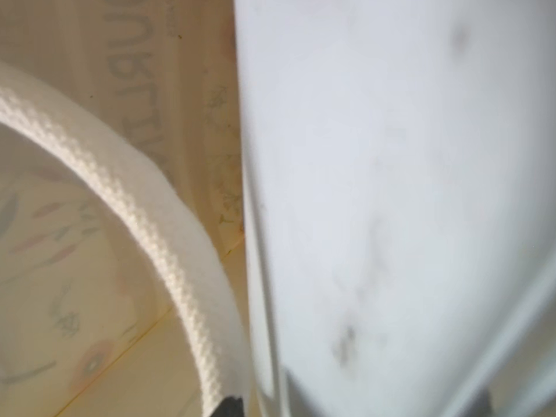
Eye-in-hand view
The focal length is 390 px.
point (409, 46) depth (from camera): 5 cm
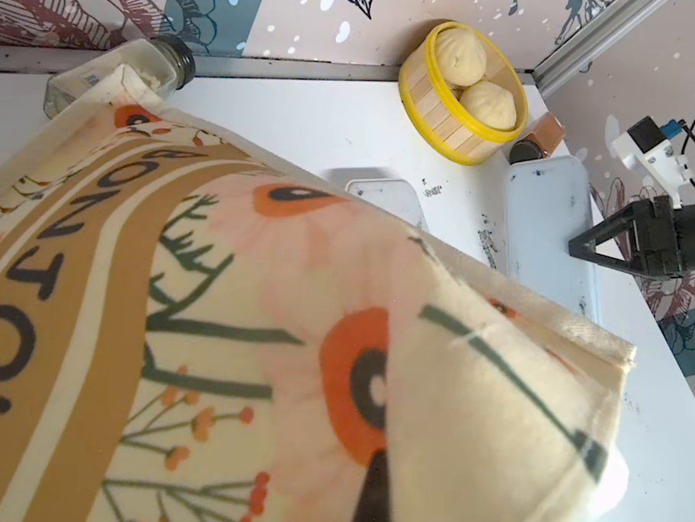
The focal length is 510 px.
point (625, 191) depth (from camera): 80 cm
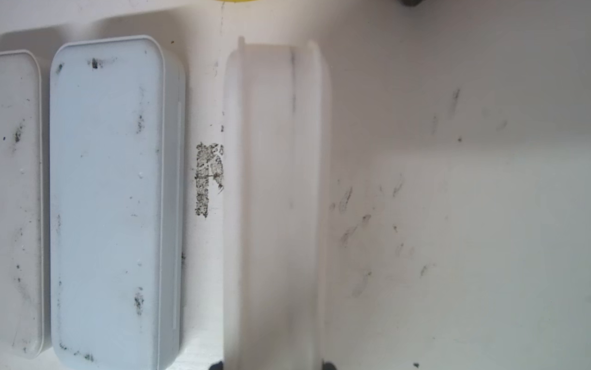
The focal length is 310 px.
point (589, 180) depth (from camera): 16 cm
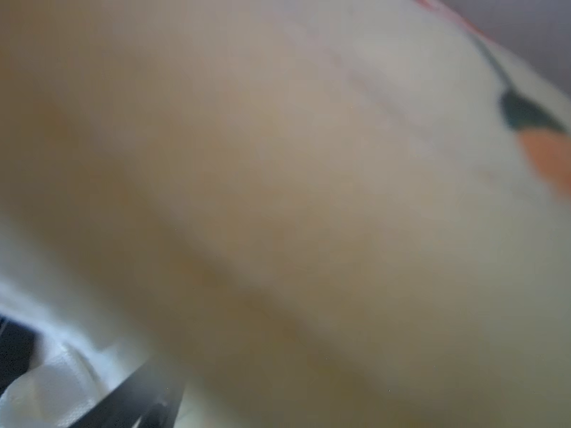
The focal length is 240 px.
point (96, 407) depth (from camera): 7 cm
